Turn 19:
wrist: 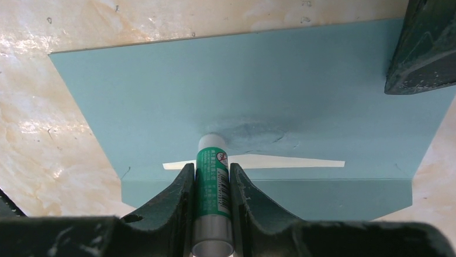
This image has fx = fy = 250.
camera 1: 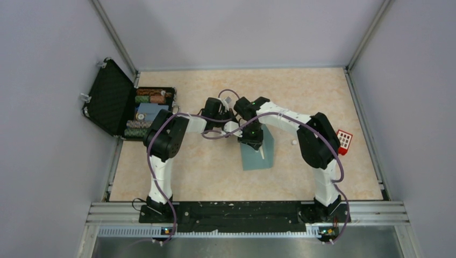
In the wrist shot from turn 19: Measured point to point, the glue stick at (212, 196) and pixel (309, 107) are 7.6 centimeters apart.
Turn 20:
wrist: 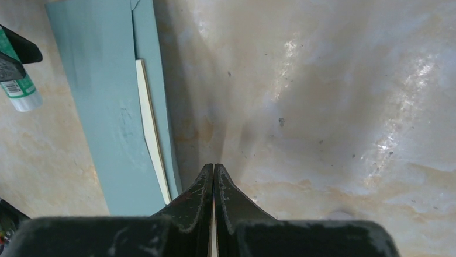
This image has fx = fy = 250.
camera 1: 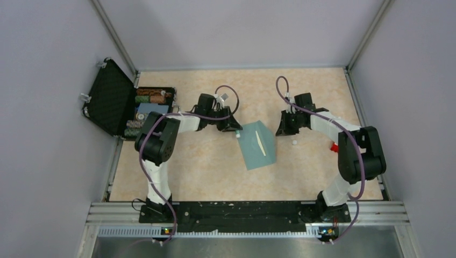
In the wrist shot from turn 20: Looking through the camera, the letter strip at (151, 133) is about 20.7 centimeters away.
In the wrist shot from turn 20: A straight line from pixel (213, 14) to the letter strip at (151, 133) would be 10.6 centimeters long.
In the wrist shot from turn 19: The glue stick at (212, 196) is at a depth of 12.0 centimeters.
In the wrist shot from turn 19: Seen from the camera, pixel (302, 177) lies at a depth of 18.6 centimeters.
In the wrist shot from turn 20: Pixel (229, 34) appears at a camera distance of 15.1 centimeters.
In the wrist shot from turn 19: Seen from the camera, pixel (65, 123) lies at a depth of 17.6 centimeters.
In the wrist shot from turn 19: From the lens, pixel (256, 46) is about 12.8 centimeters away.
